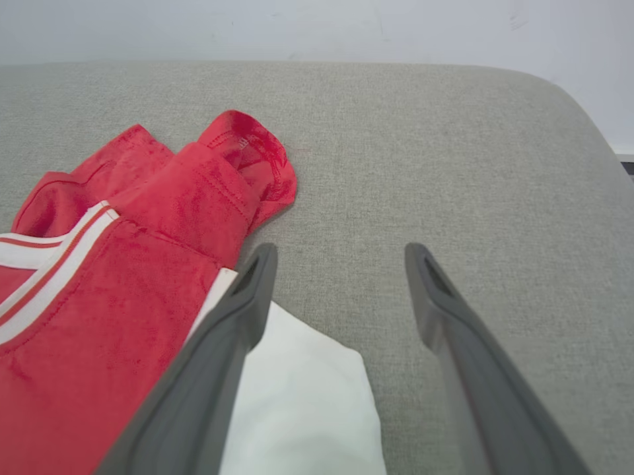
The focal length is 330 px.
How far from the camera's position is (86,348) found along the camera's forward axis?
0.527 ft

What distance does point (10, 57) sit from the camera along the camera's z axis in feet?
1.913

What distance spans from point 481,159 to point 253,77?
0.801 ft

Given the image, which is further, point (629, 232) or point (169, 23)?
point (169, 23)

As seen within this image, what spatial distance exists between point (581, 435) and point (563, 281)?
9.2 cm

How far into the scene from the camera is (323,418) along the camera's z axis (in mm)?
145

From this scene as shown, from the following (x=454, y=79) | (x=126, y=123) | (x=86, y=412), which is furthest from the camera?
(x=454, y=79)

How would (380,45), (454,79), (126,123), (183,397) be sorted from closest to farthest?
(183,397), (126,123), (454,79), (380,45)

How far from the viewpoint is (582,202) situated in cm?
23.7

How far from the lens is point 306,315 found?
19.3cm

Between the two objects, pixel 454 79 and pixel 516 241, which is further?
pixel 454 79

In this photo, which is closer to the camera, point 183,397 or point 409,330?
point 183,397

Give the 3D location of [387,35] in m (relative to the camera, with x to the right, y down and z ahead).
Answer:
(0.114, -0.328, 0.507)

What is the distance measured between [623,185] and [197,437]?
35.2 centimetres

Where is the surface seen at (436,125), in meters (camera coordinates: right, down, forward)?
(0.109, -0.102, 0.286)

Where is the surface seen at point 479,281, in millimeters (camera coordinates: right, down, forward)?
(105, 28, 201)

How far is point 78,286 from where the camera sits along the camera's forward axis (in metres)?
0.165

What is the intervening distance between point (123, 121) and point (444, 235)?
295 mm

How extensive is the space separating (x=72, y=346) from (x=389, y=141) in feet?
0.829

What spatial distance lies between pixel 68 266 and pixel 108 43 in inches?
22.40

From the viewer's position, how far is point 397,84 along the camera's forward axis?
0.330m

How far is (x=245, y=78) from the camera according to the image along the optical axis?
0.342 metres

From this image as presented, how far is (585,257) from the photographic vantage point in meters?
0.209
